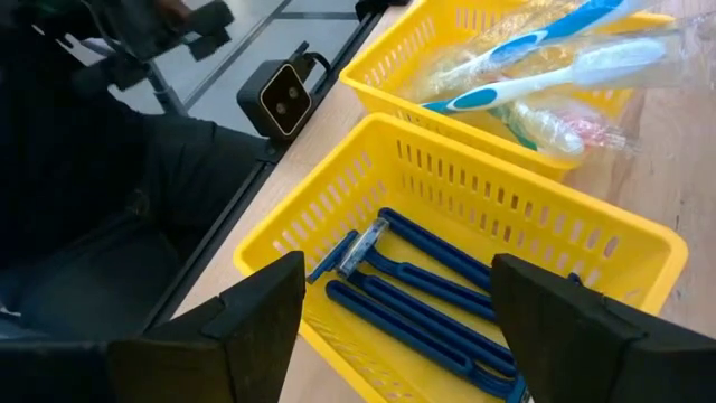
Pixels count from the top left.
nearer of point column 482, row 205 and point column 73, row 319	point column 482, row 205
point column 218, row 310 depth (millimetres)	68
point column 113, row 244 camera depth (millimetres)	583
depth reading for point column 257, row 167 (millimetres)	294
